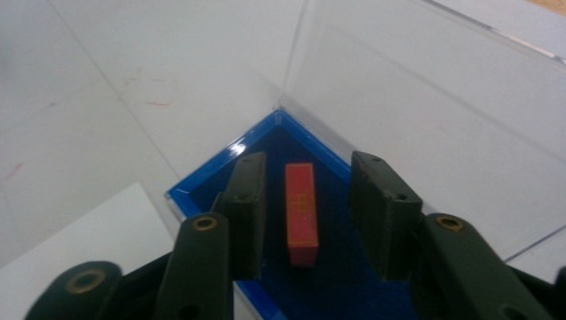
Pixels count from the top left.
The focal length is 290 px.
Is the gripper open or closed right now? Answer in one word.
Open
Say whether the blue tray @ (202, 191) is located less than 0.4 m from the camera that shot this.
yes
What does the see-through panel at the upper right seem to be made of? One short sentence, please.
It seems to be made of clear plastic.
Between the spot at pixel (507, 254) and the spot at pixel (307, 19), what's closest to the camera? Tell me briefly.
the spot at pixel (507, 254)
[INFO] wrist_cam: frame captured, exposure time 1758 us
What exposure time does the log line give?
1758 us
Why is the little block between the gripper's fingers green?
It's red, not green.
